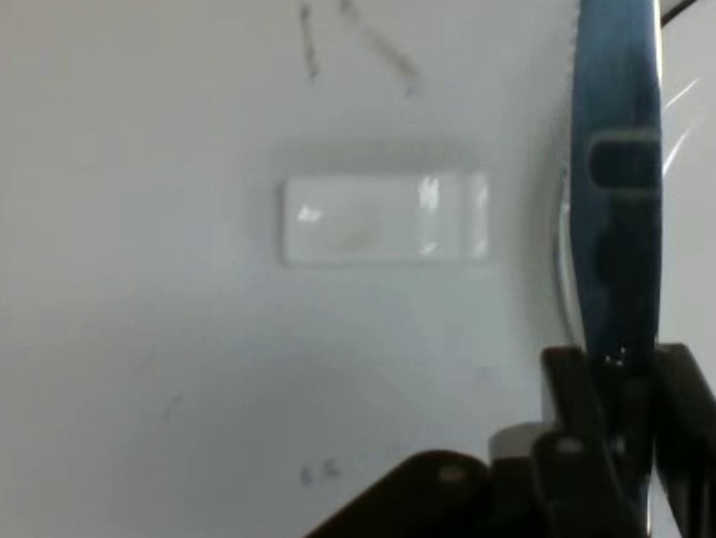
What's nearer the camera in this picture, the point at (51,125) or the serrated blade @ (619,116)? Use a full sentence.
Looking at the point at (51,125) and the serrated blade @ (619,116), what sits nearer the lens is the serrated blade @ (619,116).

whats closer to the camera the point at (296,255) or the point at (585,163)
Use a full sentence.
Of the point at (296,255) and the point at (585,163), the lower depth value goes to the point at (585,163).

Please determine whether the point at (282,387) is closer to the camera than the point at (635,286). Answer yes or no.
No

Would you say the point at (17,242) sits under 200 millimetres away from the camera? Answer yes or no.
No

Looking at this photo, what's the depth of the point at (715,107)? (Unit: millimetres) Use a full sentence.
The z-distance from the camera to the point at (715,107) is 361 millimetres.

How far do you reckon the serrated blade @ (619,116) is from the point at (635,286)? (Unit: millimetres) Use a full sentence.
Measured in 3D, the distance from the serrated blade @ (619,116) to the point at (635,286) is 29 millimetres.

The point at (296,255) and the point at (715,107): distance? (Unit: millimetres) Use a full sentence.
The point at (715,107) lies at a distance from the point at (296,255) of about 153 millimetres.

